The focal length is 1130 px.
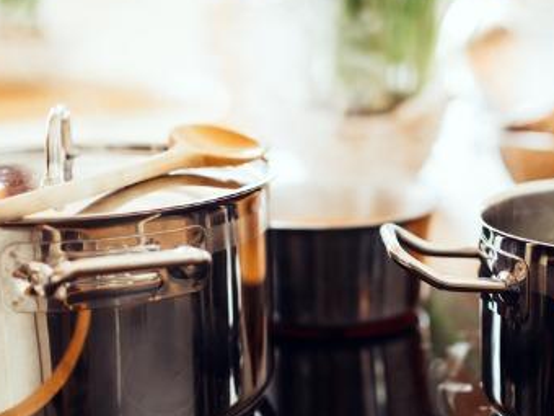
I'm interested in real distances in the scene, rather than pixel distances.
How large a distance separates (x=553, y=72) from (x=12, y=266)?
2.14 meters

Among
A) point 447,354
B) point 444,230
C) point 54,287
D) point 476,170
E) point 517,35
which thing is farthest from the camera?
point 517,35

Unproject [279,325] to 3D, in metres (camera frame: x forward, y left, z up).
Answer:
(0.84, 0.00, -0.09)

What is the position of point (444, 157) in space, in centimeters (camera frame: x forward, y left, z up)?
(150, -22, 7)

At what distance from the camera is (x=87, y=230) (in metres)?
0.54

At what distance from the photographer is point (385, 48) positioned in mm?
1446

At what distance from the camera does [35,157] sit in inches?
29.0

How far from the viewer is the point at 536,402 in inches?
22.6

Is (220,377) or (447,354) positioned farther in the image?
(447,354)

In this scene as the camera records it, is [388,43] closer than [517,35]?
Yes

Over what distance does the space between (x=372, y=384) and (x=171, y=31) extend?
2.28 m

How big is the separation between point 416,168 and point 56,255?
77cm

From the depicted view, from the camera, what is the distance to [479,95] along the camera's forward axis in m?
1.67

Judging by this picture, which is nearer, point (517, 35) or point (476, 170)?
point (476, 170)

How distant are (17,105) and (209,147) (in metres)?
1.88

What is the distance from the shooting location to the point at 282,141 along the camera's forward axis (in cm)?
126

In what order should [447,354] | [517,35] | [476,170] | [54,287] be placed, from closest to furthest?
1. [54,287]
2. [447,354]
3. [476,170]
4. [517,35]

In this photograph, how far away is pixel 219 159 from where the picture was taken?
2.22 ft

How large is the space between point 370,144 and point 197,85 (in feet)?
5.37

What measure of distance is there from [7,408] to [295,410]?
205 millimetres

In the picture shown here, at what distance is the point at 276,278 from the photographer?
0.83 m

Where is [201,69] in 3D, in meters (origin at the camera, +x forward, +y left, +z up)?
(2.89, 0.19, 0.35)

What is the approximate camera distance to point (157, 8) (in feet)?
9.64
